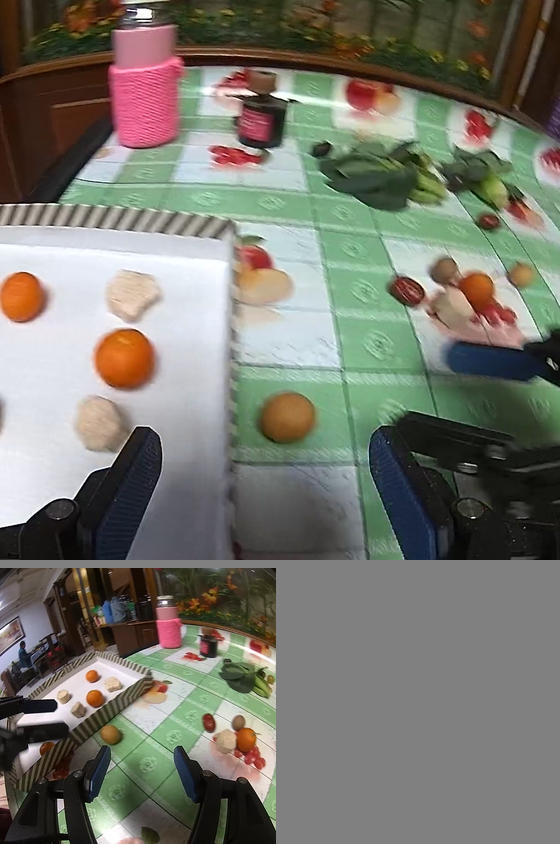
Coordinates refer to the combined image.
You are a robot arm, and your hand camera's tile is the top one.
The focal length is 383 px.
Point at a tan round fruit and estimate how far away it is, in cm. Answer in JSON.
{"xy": [287, 418], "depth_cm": 18.0}
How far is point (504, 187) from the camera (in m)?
0.390
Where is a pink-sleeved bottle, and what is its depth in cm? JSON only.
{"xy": [145, 73], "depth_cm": 31.5}
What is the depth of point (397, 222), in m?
0.338
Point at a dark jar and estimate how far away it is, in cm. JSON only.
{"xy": [262, 119], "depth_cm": 38.1}
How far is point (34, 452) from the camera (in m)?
0.161
